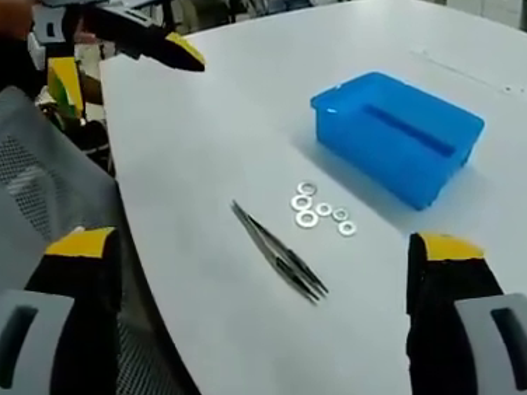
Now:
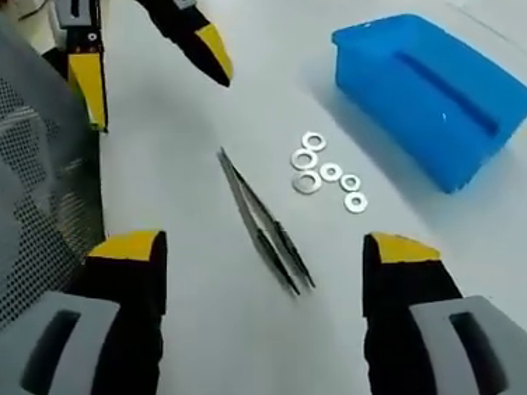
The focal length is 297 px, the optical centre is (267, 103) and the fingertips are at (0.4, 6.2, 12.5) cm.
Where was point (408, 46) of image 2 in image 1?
[374, 100]
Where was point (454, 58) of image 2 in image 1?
[413, 103]
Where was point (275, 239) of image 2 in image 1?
[290, 263]
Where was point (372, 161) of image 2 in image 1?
[354, 196]
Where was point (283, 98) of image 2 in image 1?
[275, 156]
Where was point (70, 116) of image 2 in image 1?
[86, 180]
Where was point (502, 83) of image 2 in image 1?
[455, 116]
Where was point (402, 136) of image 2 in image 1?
[377, 172]
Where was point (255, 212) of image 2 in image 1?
[270, 244]
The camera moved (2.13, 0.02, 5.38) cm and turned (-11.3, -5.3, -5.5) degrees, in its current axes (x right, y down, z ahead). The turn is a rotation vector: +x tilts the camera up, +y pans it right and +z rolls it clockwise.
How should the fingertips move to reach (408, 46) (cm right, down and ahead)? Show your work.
Match in image 1: (374, 100)
Lens distortion: too large to triangulate
Depth by eye ≈ 30.2 cm
Right of the camera ≈ 15.8 cm
Down from the camera ≈ -6.3 cm
Offset = (right, down, depth) - fingertips = (15.8, -6.3, 30.2) - (0.4, 6.2, 12.5) = (15.4, -12.5, 17.7) cm
Between the fingers? no
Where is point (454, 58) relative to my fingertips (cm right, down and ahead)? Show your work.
Match in image 1: (413, 103)
Lens distortion: too large to triangulate
Depth by eye ≈ 25.3 cm
Right of the camera ≈ 18.8 cm
Down from the camera ≈ -4.5 cm
Offset = (right, down, depth) - fingertips = (18.8, -4.5, 25.3) - (0.4, 6.2, 12.5) = (18.4, -10.7, 12.8) cm
Between the fingers? no
